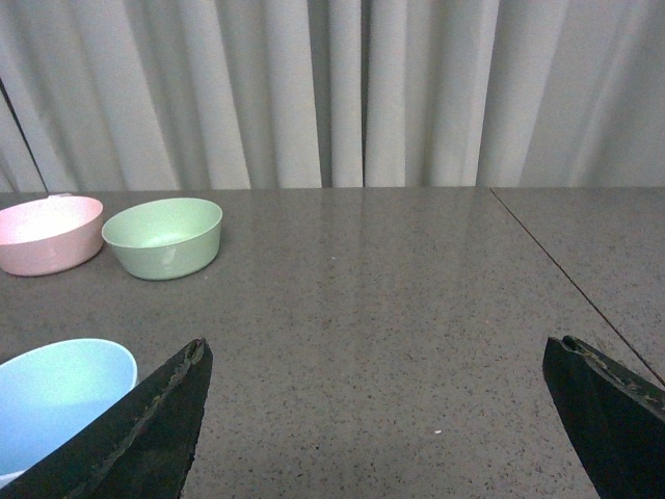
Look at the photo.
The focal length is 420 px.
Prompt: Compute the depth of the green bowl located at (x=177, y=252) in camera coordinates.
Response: Around 0.384m.

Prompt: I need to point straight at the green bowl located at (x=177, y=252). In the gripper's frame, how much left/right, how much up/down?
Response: 0.154m to the left, 0.121m down.

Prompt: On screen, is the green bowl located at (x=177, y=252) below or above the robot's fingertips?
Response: Above.

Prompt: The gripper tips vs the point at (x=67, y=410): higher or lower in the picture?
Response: Higher.

